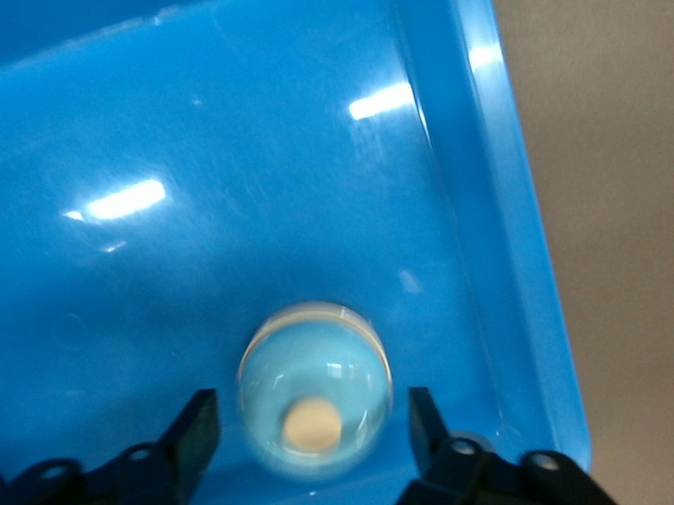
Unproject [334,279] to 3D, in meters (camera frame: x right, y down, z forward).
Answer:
(-0.002, 0.011, 0.174)

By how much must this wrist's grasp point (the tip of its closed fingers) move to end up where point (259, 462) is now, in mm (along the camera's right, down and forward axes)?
(-27, 38, 26)

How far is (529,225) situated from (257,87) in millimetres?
115

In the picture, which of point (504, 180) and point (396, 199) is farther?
point (396, 199)

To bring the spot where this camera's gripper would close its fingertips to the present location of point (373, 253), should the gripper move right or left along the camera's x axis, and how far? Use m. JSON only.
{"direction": "right", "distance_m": 0.025}

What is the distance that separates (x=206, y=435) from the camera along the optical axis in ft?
0.457

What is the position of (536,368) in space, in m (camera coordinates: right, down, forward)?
(0.074, 0.043, 0.153)

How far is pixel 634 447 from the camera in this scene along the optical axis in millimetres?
193

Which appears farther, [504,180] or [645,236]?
[645,236]

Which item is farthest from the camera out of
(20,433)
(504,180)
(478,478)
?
(20,433)

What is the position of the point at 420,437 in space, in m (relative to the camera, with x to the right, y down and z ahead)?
(0.026, 0.059, 0.130)

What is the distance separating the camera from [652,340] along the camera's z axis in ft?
0.606

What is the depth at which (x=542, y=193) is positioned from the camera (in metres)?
0.173

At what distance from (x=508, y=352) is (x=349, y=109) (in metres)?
0.118

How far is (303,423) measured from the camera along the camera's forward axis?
0.139 m

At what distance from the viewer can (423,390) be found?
0.482ft

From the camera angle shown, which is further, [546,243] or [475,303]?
[475,303]

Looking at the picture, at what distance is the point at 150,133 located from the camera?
0.532 ft

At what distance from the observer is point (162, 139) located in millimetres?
163

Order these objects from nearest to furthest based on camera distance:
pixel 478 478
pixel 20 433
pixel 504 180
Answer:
pixel 478 478 < pixel 504 180 < pixel 20 433

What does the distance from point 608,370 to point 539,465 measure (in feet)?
0.377

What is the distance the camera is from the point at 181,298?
174 mm

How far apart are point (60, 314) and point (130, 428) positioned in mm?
60

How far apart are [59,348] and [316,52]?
167 mm

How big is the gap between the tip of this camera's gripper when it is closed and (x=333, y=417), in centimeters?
2.6

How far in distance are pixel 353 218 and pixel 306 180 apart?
0.024 meters

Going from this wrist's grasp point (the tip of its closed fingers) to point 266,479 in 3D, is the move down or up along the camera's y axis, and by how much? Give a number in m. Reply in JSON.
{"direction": "down", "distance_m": 0.047}
